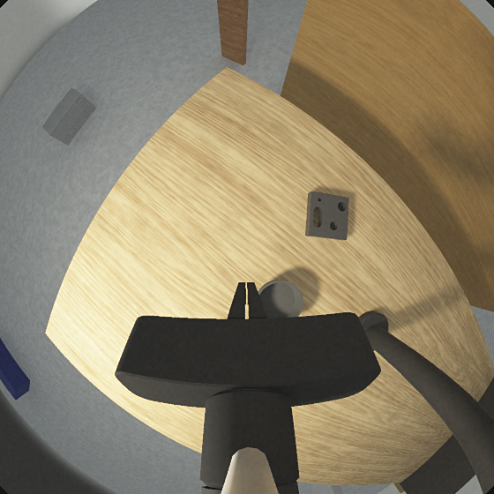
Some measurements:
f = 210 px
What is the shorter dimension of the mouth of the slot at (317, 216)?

1.7 cm

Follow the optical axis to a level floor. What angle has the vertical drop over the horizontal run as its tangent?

88°

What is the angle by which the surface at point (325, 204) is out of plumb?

89°

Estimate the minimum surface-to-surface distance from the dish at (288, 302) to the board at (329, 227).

8.2 cm

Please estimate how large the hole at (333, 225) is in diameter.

1.5 cm

